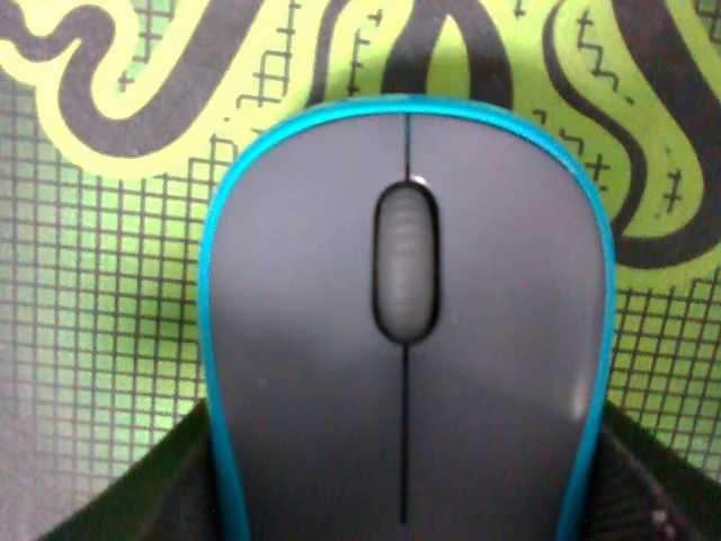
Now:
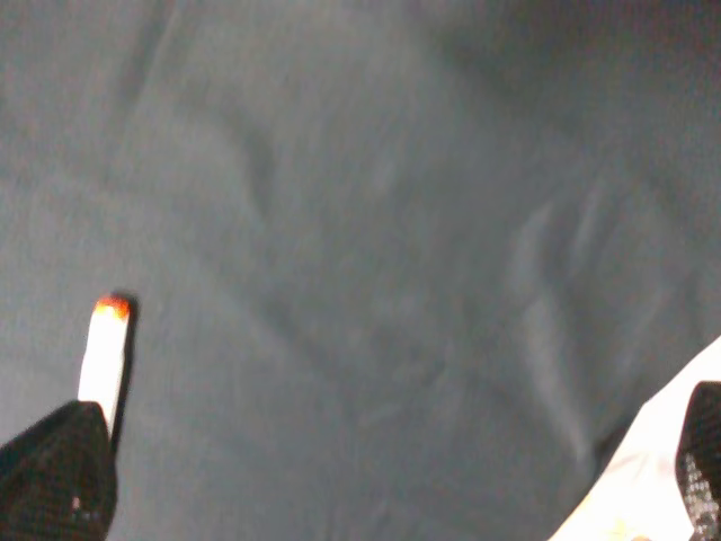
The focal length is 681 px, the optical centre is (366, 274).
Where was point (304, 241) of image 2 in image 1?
out of view
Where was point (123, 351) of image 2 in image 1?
out of view
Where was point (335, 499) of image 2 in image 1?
out of view
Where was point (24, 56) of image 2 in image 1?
out of view
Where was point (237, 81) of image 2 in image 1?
out of view
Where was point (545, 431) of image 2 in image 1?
out of view
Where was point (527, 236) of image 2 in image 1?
out of view
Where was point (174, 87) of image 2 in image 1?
out of view
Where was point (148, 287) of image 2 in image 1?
out of view
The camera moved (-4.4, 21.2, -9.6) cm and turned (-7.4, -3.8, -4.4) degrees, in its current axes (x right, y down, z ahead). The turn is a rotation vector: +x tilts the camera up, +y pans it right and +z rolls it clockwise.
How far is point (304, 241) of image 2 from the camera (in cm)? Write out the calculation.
Match in image 1: out of view, so can't triangulate
Depth by eye ≈ 28.8 cm
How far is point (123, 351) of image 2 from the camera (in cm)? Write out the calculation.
Match in image 1: out of view, so can't triangulate
Depth by eye ≈ 31.2 cm
